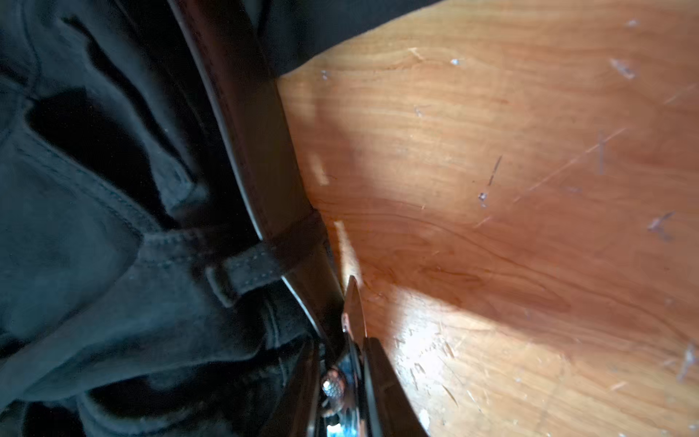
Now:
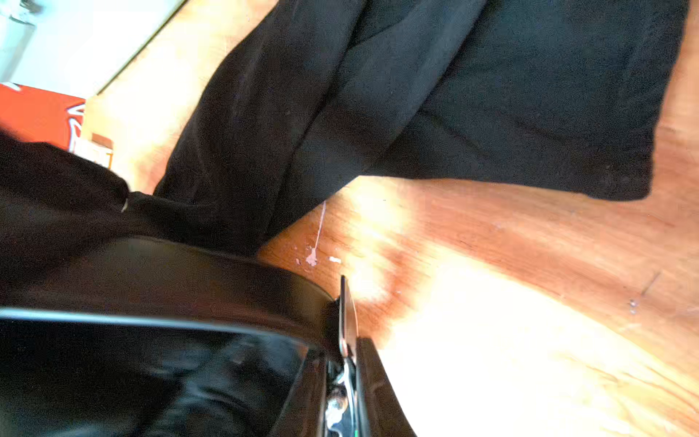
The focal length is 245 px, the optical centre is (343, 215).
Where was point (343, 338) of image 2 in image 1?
moved
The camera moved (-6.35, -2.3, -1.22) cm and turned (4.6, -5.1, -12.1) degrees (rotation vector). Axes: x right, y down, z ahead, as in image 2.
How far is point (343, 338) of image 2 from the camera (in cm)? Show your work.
In image 1: it moved, so can't triangulate
Depth ~ 9.0 cm
